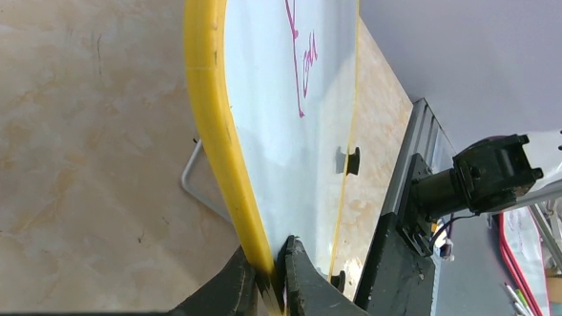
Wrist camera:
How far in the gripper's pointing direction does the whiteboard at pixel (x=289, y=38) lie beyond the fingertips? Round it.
4 cm
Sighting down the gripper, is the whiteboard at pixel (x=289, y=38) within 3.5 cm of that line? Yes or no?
No
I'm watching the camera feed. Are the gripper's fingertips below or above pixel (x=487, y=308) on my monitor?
Above
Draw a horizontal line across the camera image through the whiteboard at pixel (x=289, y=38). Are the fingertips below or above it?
Below
